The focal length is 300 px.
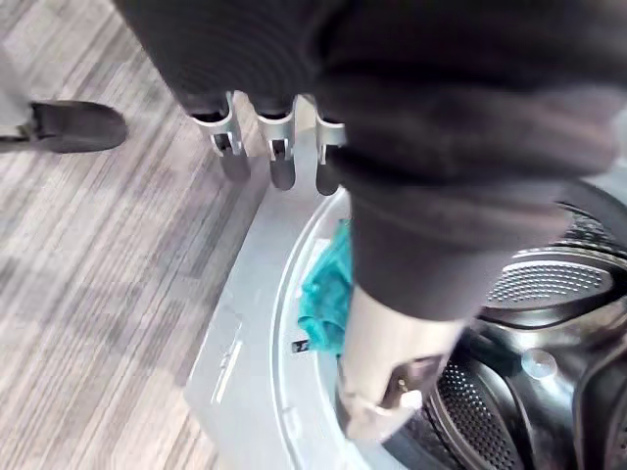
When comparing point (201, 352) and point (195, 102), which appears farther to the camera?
point (201, 352)

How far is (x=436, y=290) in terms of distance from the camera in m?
0.065

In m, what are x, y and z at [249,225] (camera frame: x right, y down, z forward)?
(-0.140, -0.037, 0.576)

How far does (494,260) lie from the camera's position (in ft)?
0.197

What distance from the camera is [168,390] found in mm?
509

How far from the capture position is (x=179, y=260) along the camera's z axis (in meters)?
0.507

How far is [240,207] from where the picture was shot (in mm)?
564

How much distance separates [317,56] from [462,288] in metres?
0.055

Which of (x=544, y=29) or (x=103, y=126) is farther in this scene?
(x=103, y=126)

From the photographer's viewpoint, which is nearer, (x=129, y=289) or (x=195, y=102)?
(x=195, y=102)

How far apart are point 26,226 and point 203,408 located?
1.190 ft

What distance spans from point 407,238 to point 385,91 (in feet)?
0.091

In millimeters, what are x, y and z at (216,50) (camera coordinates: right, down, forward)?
(-20, -36, 55)

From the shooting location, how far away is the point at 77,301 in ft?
1.424

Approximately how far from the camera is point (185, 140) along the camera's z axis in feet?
1.647

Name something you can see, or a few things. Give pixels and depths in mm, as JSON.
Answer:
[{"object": "teal cloth", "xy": [328, 294], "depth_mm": 312}]

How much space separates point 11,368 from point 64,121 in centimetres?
34.1

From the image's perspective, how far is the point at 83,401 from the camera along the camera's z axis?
0.444 meters
